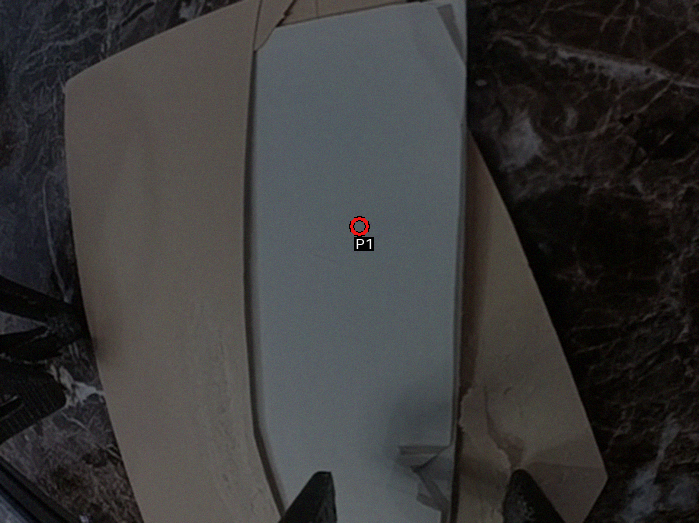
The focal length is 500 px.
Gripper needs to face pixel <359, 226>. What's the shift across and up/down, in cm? Left: 1.3 centimetres, up: 4.6 centimetres
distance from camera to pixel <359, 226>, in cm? 10.2 centimetres
